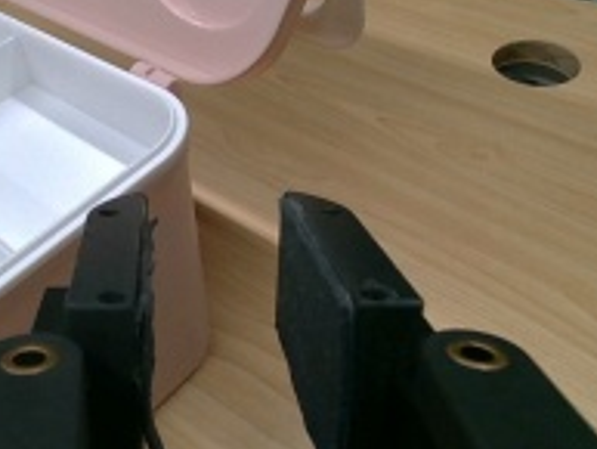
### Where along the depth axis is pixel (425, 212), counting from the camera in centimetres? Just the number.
37.2

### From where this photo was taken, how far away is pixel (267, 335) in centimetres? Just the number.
31.7

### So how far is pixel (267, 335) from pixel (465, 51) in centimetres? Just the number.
25.6

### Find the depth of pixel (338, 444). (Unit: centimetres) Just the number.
8.1

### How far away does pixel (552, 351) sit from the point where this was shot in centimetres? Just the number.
31.6

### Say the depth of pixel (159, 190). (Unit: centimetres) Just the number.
21.6

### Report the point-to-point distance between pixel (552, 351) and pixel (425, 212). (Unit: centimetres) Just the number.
9.2

